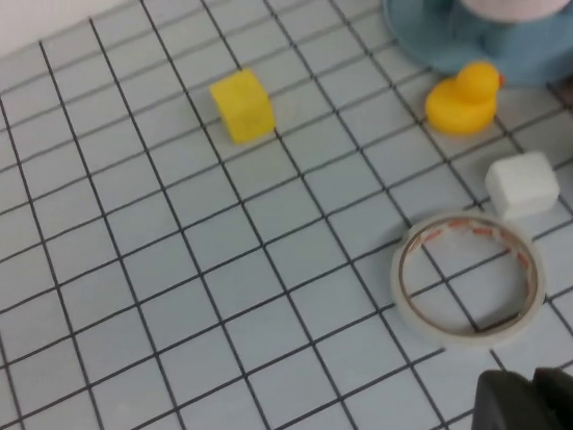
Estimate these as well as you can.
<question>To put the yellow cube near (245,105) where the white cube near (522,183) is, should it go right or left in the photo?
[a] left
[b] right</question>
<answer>b</answer>
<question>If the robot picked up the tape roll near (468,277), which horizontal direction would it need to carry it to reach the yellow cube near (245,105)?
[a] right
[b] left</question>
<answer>b</answer>
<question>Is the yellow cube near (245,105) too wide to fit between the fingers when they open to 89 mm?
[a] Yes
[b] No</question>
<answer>b</answer>
